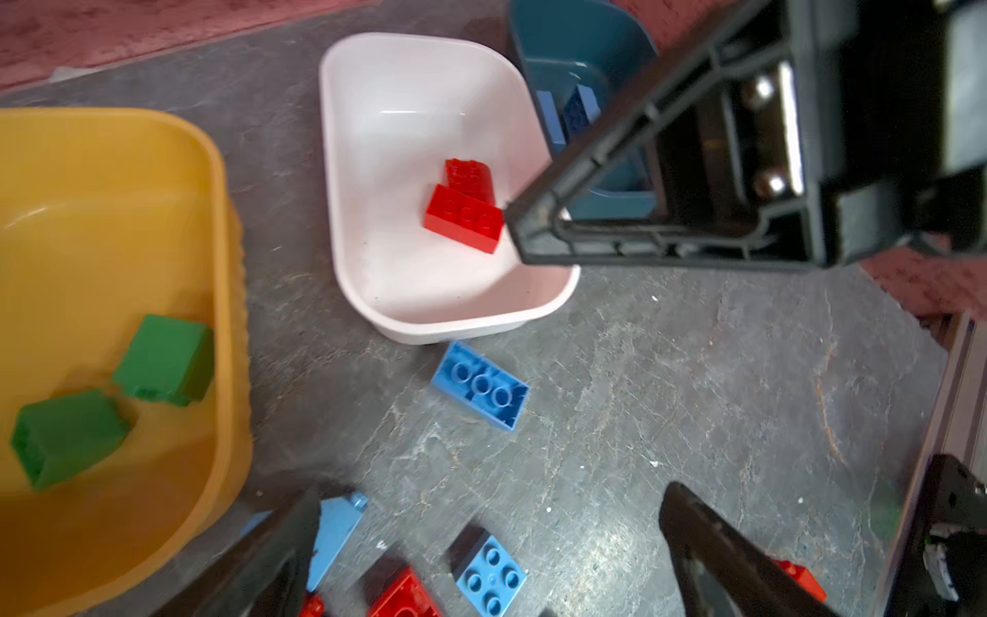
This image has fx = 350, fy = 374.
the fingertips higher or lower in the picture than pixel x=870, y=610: Higher
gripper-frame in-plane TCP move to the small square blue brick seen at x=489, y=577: Right 1 mm / down 141 mm
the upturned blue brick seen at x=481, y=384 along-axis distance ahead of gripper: 131 mm
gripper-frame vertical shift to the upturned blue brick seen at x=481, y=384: Down 66 mm
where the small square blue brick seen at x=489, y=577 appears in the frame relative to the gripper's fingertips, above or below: Below
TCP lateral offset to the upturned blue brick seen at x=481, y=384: Left 3 mm
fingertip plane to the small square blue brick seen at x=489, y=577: 56 mm
